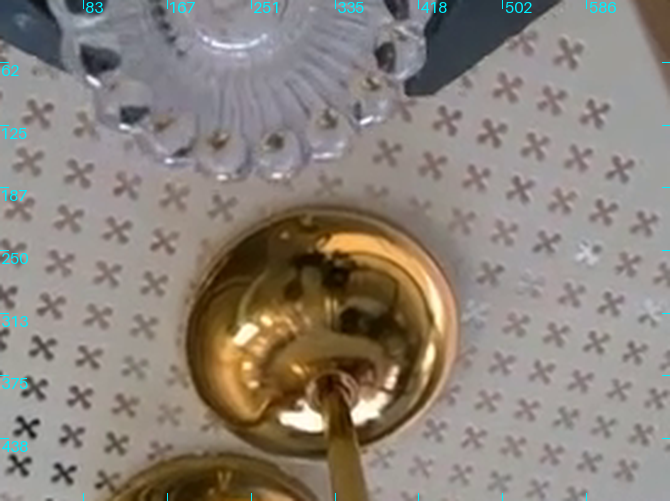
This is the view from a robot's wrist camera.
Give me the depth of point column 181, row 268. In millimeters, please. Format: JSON {"value_mm": 189}
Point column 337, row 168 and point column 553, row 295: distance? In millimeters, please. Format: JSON {"value_mm": 65}
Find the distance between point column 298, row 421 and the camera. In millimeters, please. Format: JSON {"value_mm": 192}
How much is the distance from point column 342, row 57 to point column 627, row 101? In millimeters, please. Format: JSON {"value_mm": 125}
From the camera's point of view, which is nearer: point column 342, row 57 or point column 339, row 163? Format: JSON {"value": "point column 342, row 57"}
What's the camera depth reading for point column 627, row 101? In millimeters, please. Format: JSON {"value_mm": 186}
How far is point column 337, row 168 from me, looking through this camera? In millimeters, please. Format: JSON {"value_mm": 184}
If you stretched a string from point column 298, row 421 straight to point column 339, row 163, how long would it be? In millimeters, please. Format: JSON {"value_mm": 62}
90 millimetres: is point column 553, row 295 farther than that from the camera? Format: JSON {"value": true}
